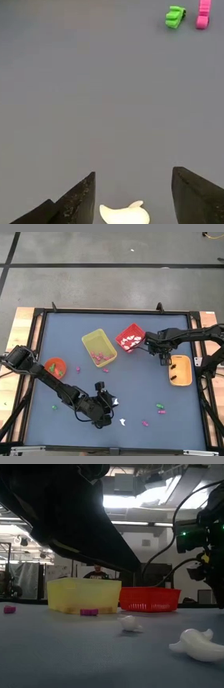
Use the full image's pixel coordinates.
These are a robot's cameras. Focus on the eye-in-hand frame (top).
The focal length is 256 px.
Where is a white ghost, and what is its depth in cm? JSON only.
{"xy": [125, 219], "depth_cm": 14.9}
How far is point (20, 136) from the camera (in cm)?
20.0
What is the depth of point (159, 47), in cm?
24.9
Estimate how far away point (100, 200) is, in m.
0.166
